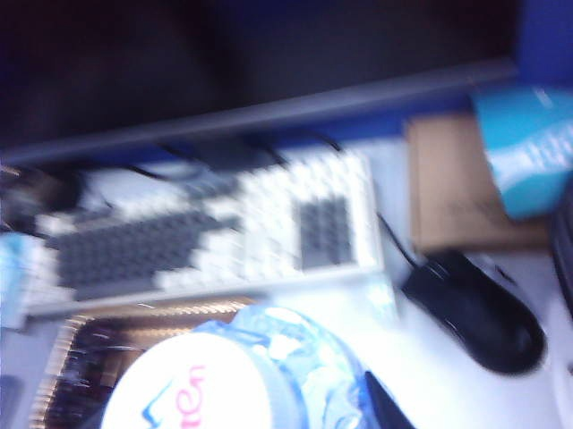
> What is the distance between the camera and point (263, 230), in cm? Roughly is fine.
45cm
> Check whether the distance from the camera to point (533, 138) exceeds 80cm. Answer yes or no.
no
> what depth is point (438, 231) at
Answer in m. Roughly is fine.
0.40m
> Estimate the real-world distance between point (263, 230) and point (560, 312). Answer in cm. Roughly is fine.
28cm
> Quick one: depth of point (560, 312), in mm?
319mm
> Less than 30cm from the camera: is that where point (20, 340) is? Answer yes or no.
no
